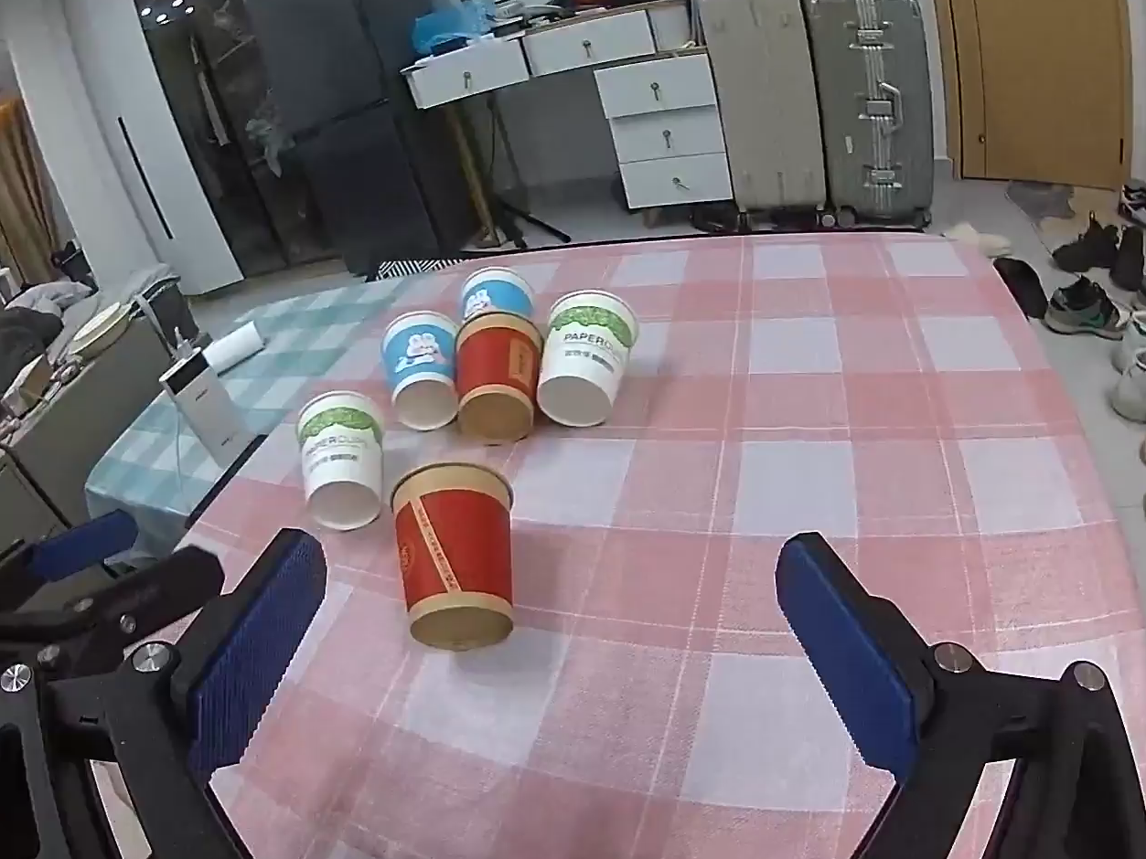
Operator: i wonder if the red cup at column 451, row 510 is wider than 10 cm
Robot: No.
